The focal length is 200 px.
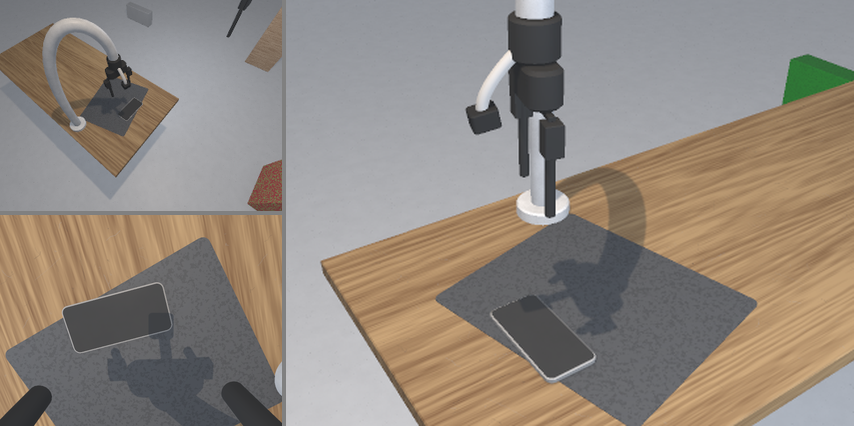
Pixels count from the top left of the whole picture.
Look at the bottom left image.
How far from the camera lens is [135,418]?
33.7 centimetres

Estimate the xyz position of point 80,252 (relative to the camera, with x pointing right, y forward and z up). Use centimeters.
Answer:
(-8.8, 29.0, 10.0)

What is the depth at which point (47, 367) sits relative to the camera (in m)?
0.319

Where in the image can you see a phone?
(117, 317)

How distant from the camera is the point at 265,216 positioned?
0.285 m

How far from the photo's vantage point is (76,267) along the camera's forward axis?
0.965 feet

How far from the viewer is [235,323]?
0.311 metres

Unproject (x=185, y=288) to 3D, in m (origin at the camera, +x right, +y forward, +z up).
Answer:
(0.067, 0.301, 0.048)

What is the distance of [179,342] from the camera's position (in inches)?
12.40

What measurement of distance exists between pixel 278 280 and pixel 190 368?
190mm

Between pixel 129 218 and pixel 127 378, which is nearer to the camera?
pixel 129 218

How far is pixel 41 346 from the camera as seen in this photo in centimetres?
31.3

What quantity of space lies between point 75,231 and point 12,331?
0.181m

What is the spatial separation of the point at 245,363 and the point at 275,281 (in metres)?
0.134

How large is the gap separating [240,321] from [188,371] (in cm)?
11.4

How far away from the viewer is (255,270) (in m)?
0.298

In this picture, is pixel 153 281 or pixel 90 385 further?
pixel 90 385
